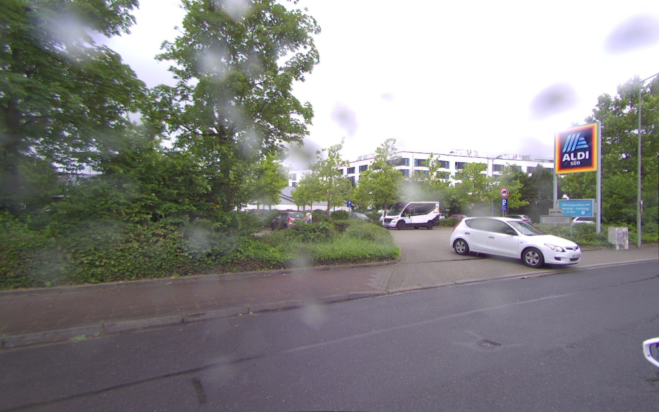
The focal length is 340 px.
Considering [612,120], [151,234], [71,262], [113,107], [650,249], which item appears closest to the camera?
[71,262]

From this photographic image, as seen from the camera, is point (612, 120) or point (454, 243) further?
point (612, 120)

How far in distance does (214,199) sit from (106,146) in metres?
2.63

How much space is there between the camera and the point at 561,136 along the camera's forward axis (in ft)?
62.6

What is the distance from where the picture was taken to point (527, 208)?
60.5 meters

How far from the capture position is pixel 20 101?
7147 mm

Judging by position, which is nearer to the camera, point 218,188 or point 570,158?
point 218,188

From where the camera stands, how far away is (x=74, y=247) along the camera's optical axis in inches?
255

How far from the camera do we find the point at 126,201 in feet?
22.9

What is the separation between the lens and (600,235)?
55.8 feet

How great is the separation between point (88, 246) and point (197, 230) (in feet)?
6.59

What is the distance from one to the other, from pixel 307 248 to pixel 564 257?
7857 mm

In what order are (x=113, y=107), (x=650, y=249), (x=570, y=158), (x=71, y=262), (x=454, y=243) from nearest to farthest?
(x=71, y=262), (x=113, y=107), (x=454, y=243), (x=650, y=249), (x=570, y=158)

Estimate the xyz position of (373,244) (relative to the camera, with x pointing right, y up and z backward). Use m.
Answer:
(1.30, -1.09, -10.47)

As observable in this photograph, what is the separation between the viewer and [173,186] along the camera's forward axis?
843 centimetres

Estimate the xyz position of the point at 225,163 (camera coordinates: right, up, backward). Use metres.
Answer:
(-2.69, 1.08, -8.53)

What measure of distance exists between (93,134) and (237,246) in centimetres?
370

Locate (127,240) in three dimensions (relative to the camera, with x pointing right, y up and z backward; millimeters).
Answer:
(-4243, -642, -7027)

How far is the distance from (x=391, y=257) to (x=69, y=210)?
797 centimetres

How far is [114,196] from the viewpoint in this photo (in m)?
7.54

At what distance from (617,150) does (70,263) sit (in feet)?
111

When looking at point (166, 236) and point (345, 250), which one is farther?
point (345, 250)

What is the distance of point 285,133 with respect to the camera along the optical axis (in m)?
10.8
